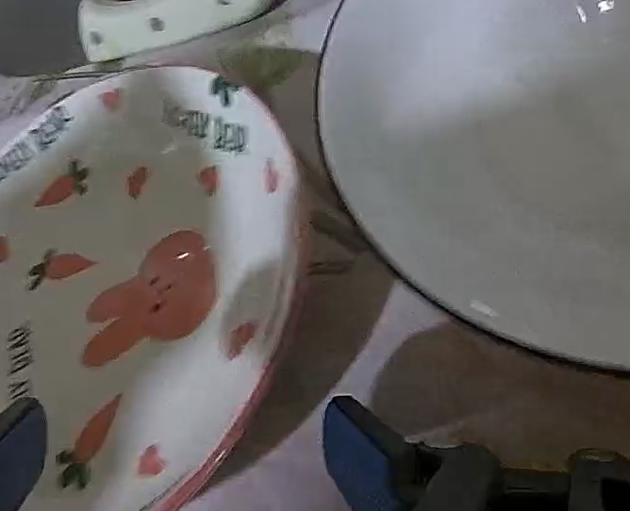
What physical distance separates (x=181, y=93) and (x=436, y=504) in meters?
0.173

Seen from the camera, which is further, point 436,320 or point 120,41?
point 120,41

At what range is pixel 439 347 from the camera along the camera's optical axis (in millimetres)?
182

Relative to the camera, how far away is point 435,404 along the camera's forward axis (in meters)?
0.173

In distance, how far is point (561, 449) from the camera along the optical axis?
15.3cm

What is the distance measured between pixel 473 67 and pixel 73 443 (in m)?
0.176

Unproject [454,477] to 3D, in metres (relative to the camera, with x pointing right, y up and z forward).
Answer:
(0.019, -0.029, 0.089)

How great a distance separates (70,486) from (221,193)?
9.8 cm

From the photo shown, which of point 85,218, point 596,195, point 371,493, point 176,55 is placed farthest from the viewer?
point 176,55

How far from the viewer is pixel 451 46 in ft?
0.768

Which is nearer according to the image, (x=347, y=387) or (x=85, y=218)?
(x=347, y=387)

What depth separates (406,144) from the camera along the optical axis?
21.1cm

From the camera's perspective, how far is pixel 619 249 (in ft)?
0.560

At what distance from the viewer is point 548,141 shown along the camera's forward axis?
198 millimetres

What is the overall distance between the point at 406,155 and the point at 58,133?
130 millimetres

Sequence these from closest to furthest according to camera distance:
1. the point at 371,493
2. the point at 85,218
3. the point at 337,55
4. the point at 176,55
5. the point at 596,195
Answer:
the point at 371,493 < the point at 596,195 < the point at 337,55 < the point at 85,218 < the point at 176,55

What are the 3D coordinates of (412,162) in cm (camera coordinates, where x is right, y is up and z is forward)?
(2.9, 2.7, 20.5)

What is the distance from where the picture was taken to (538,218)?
186 mm

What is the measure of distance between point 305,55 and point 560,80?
0.105 meters

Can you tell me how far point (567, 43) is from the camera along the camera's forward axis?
21.3cm

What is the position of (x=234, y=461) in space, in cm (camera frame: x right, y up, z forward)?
(-2.1, -5.7, 18.8)

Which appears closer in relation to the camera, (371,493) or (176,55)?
(371,493)

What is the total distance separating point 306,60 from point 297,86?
1.3cm
